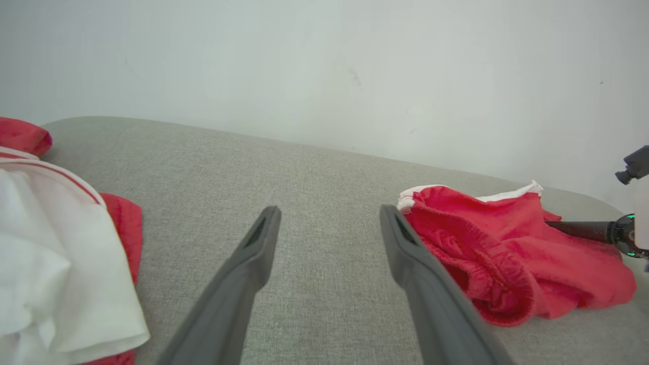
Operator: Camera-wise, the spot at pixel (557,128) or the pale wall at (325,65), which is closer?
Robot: The pale wall at (325,65), I think.
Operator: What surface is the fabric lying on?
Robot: A plain grey surface.
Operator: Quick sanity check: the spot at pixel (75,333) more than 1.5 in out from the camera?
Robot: yes
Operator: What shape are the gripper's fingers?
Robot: They're long and straight, with blunt tips.
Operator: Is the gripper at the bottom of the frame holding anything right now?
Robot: No, it's empty.
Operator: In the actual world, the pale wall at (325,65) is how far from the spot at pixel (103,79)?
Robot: About 16.9 in, straight-line.
